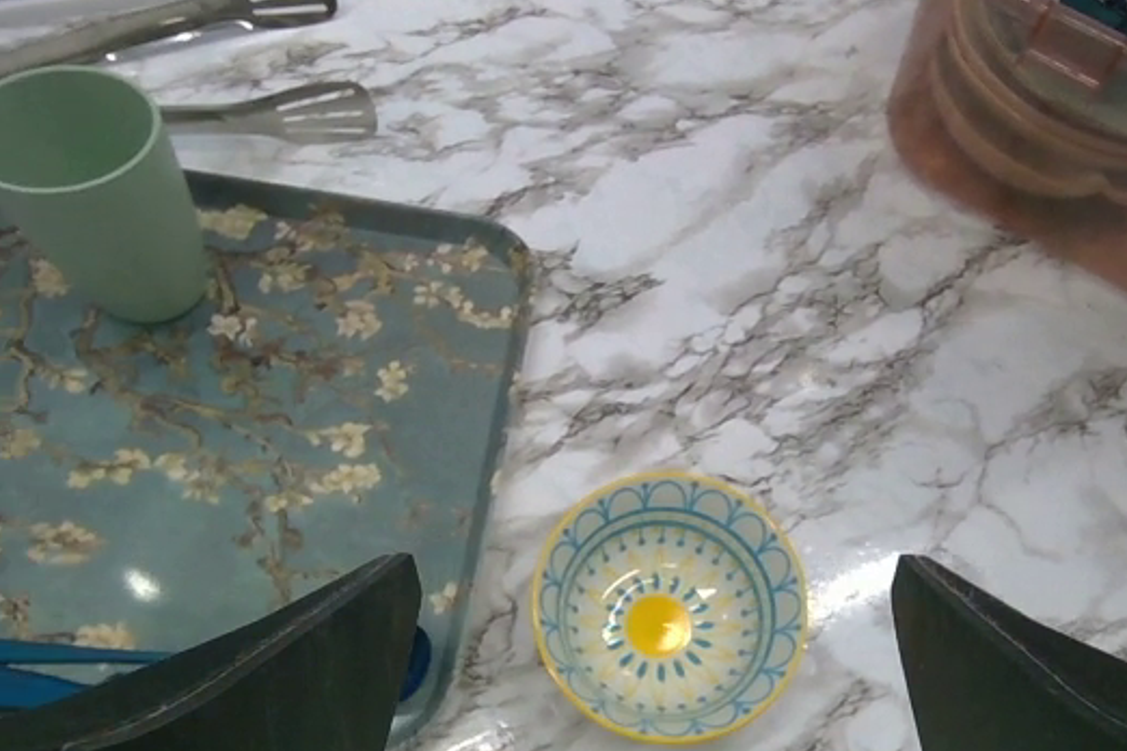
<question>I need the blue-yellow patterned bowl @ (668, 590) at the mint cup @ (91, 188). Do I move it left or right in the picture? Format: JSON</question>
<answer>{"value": "left"}</answer>
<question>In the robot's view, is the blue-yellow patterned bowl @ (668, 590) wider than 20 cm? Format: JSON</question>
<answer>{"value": false}</answer>
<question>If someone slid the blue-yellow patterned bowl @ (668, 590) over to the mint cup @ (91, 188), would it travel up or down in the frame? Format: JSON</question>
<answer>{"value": "up"}</answer>
